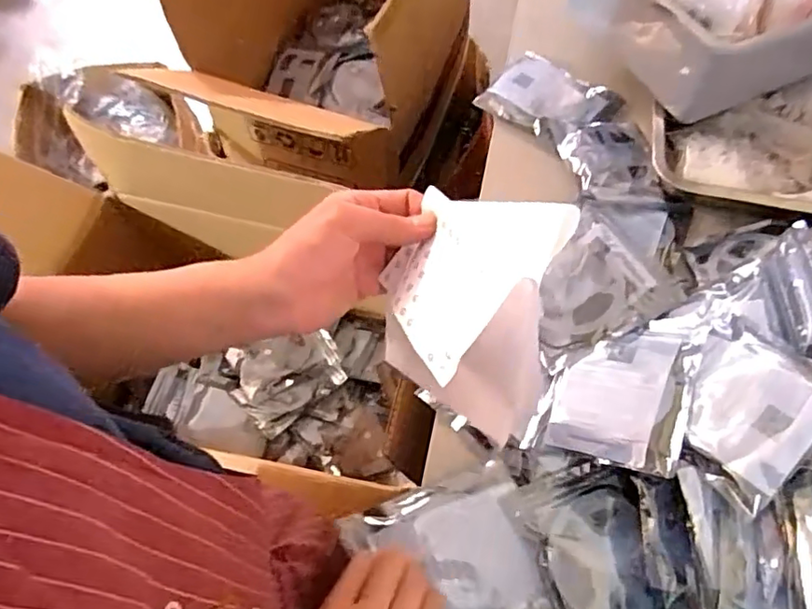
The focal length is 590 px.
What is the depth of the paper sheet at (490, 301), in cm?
38.5
